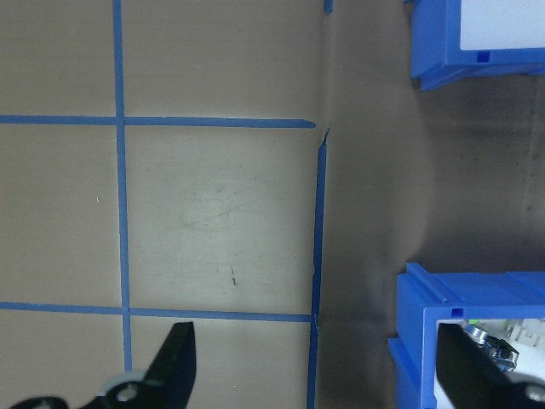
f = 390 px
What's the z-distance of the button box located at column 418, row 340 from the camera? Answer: roughly 0.39 m
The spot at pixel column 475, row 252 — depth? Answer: roughly 0.46 m
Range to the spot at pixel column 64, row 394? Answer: roughly 0.52 m
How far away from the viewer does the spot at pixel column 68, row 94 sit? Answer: roughly 0.46 m
